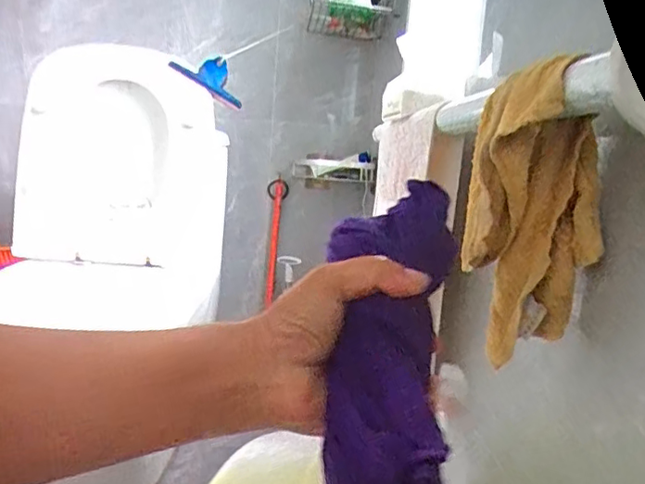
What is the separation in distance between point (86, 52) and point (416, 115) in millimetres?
529

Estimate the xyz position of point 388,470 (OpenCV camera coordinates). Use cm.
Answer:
(3.1, 10.6, 26.4)

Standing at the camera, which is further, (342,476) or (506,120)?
(506,120)

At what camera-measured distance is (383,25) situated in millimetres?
1213

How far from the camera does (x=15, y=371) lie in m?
0.236

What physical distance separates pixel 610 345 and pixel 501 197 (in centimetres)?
13.1

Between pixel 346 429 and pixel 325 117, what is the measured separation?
4.273ft

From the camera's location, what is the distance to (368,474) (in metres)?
0.268

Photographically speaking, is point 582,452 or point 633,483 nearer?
point 633,483

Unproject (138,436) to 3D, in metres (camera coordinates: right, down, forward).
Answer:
(-0.084, 0.089, 0.261)

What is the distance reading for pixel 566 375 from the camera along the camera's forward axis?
463 millimetres

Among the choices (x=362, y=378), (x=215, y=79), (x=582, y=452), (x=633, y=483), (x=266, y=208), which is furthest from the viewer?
(x=266, y=208)

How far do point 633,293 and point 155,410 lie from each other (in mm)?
316

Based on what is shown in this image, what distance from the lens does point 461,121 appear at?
0.601 metres

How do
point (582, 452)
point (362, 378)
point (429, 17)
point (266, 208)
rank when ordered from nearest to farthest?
point (362, 378), point (582, 452), point (429, 17), point (266, 208)

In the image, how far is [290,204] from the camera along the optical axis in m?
1.519

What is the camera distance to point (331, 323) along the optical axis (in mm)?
300

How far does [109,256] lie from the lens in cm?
119.1

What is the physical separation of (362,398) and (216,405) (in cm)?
7.2

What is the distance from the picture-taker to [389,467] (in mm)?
264

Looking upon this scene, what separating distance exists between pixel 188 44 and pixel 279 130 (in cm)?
28.2

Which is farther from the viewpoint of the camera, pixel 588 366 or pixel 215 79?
pixel 215 79

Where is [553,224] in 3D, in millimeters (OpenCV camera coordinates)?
(169, -13, 417)
